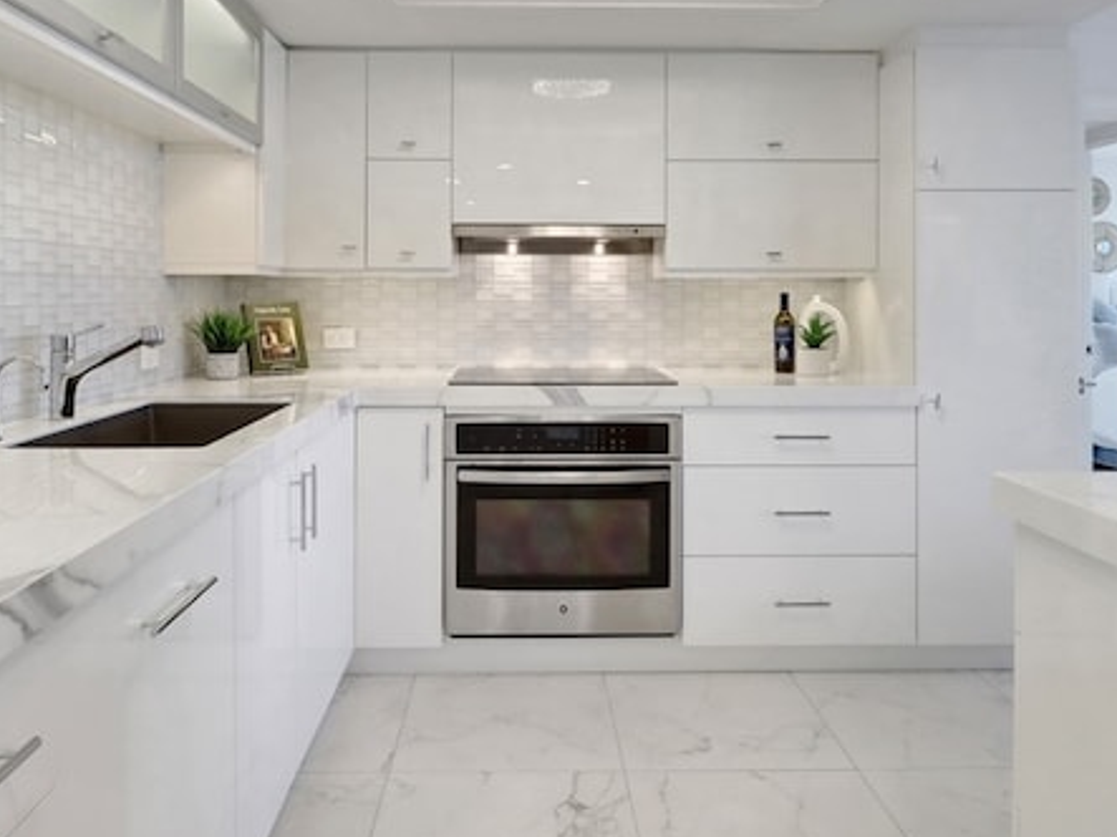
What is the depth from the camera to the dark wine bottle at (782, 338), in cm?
297.3
